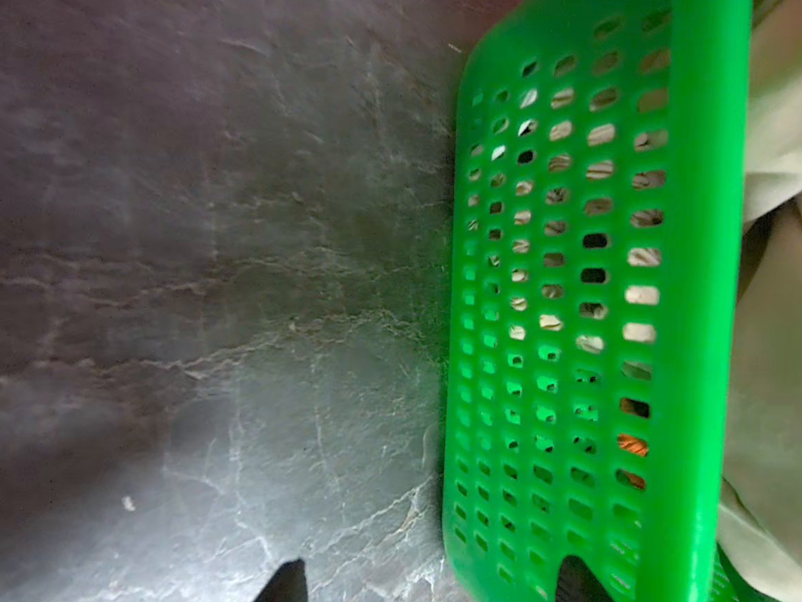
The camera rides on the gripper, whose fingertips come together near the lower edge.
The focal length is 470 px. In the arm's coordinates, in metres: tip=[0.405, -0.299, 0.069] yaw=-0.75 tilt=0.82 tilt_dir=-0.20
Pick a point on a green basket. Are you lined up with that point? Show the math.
Green basket: at (600, 117)
Spot straight below the gripper: (294, 494)
Offset right in the image ≈ 0.048 m
Offset up in the image ≈ 0.094 m
Image right, in the arm's axes = (cos(yaw), sin(yaw)) = (cos(-0.75), sin(-0.75)) = (0.732, -0.682)
Image up, in the arm's axes = (-sin(yaw), cos(yaw)) = (0.682, 0.732)
Move = offset right × image right + offset up × image up = 0.048 × (0.732, -0.682) + 0.094 × (0.682, 0.732) = (0.099, 0.036) m
Goal = tip + move = (0.405, -0.299) + (0.099, 0.036) = (0.504, -0.263) m
Length of the move = √(0.099² + 0.036²) = 0.105 m
Lined up (within 0.02 m)? 0.105 ≥ 0.02, so no
